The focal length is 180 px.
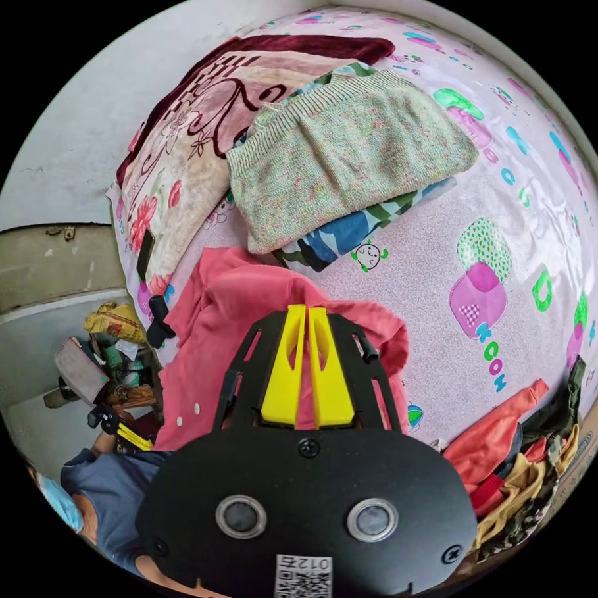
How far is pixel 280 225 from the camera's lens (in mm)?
341

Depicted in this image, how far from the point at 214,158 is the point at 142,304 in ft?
2.53

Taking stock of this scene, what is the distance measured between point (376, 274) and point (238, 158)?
414 mm

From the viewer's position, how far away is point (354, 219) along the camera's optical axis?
306mm

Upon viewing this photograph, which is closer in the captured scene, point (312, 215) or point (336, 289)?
point (312, 215)

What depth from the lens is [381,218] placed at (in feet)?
0.95

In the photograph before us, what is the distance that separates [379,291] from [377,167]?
25.7cm

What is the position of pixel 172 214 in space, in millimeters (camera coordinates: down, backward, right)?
(-315, -554, -470)

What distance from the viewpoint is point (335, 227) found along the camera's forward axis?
0.32m

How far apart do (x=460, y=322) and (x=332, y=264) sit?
1.115ft

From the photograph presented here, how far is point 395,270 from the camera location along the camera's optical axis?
1.242 ft

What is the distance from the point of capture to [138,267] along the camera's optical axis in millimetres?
678

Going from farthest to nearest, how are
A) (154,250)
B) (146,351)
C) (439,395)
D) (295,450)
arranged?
(146,351) > (154,250) > (439,395) > (295,450)

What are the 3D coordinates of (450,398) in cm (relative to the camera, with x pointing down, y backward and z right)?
(26.2, -34.7, 40.3)

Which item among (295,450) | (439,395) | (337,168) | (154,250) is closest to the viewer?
(295,450)

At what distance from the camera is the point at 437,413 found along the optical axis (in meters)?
0.36

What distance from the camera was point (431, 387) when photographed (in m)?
0.37

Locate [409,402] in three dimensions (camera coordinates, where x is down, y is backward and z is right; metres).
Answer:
(0.270, -0.389, 0.291)

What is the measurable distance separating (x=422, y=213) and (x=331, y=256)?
24.7 cm

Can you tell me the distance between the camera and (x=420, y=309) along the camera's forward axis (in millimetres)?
366

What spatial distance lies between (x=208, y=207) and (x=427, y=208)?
0.62m

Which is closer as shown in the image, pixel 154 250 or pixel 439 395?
pixel 439 395

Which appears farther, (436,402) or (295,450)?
(436,402)
